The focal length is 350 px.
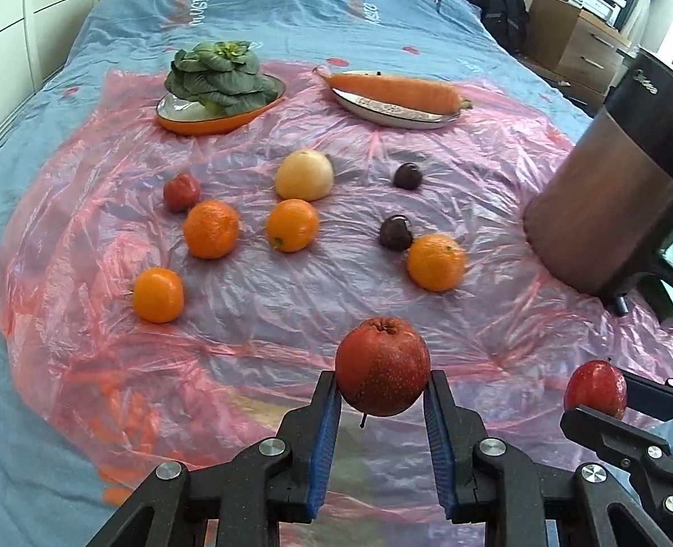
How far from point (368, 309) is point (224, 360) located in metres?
0.10

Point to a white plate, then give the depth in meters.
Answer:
(393, 111), 0.418 meters

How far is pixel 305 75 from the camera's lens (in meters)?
0.43

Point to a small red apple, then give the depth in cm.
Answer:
(181,192), 27.2 cm

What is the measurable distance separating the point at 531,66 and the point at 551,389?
1786 mm

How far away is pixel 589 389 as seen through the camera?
0.388ft

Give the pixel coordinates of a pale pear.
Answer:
(304, 175)

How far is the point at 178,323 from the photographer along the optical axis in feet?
0.71

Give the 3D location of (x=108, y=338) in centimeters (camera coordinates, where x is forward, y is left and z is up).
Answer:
(19.1, 15.3, -4.0)

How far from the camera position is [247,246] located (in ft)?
0.86

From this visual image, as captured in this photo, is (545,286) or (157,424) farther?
(545,286)

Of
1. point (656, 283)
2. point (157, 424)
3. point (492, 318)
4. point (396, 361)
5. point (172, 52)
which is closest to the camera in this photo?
point (396, 361)

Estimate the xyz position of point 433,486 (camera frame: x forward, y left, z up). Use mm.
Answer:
(167, -53, -123)

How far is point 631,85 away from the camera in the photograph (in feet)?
0.57

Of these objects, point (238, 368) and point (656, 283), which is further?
point (656, 283)

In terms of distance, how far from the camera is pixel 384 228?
0.27m

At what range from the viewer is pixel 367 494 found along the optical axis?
0.538 ft

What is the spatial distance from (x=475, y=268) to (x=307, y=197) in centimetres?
15.8

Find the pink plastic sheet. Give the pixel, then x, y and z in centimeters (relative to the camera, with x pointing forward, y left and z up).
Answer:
(276, 307), at (23.1, 4.1, -2.2)

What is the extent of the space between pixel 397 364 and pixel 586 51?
6.724 feet

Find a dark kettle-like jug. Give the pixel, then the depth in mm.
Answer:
[654, 182], 181 mm

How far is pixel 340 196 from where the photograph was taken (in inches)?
12.09

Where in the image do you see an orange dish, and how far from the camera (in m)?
(217, 124), 0.348 m
